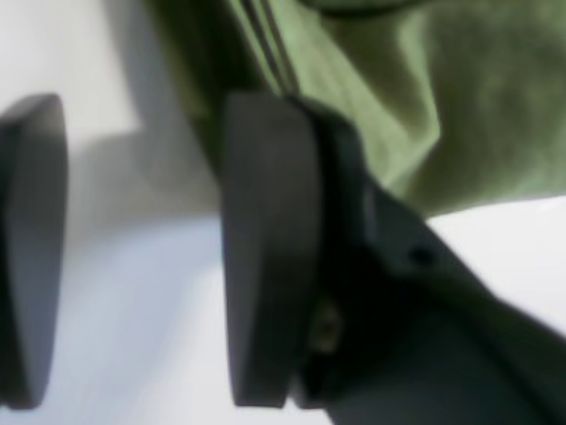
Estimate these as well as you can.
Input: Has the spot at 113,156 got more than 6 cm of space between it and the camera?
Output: Yes
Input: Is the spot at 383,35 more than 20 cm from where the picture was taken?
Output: No
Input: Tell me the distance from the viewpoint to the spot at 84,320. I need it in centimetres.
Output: 13.1 cm
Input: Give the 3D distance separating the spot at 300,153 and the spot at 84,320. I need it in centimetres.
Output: 6.3 cm
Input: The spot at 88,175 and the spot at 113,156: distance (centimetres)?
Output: 0.6 cm
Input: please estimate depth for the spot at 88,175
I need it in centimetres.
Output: 13.1 cm
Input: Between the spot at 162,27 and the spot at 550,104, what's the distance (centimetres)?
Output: 7.5 cm
